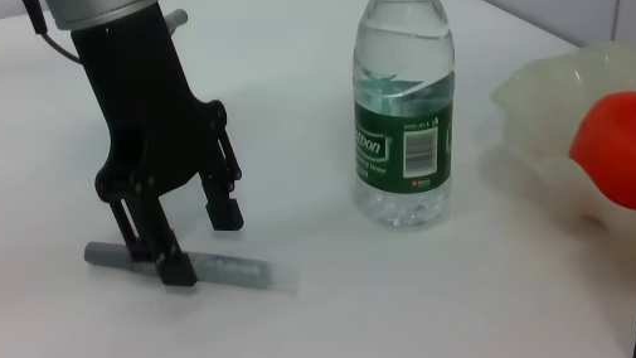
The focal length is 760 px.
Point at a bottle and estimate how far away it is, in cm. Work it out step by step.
Position in the image: (403, 51)
Endpoints: (354, 79), (454, 79)
Size in the image = 454 - 354 = 100 px
Physical size: about 5.7 cm
Distance from the camera = focal length * physical size / size in the image = 760 * 5.7 / 100 = 43.3 cm
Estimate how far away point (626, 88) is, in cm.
55.1
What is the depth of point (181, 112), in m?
0.400
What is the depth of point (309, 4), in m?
0.846
